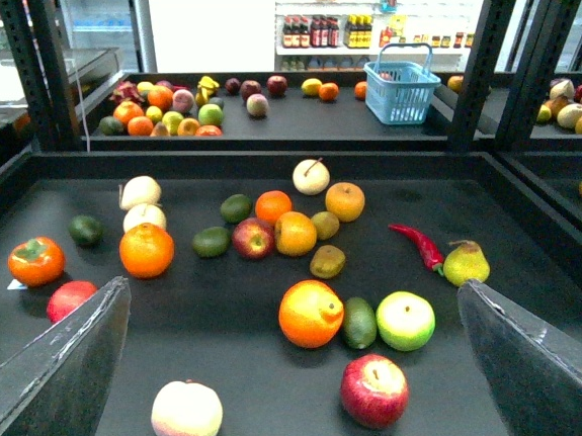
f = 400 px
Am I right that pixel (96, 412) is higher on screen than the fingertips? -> No.
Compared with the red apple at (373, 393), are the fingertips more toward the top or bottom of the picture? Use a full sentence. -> The fingertips are nearer the top of the picture than the red apple at (373, 393).
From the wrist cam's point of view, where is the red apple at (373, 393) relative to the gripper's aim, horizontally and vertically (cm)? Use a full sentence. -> Centering the claw on the red apple at (373, 393) means moving it 12.6 cm right and 35.6 cm down.
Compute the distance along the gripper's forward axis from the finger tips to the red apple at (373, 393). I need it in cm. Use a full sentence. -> Looking down the gripper's axis, the fingertips are behind the red apple at (373, 393) by 21.8 cm.
